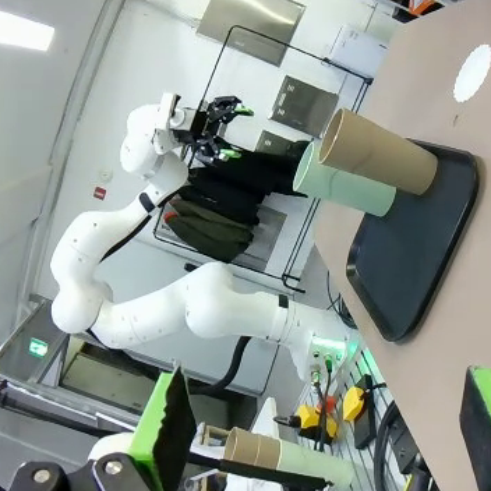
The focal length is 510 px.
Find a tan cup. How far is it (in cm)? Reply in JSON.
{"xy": [359, 147], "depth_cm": 65.5}
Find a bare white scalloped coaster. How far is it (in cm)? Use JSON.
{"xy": [473, 73], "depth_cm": 69.1}
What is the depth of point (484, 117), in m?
0.617
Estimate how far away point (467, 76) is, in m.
0.705
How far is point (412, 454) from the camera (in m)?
0.750
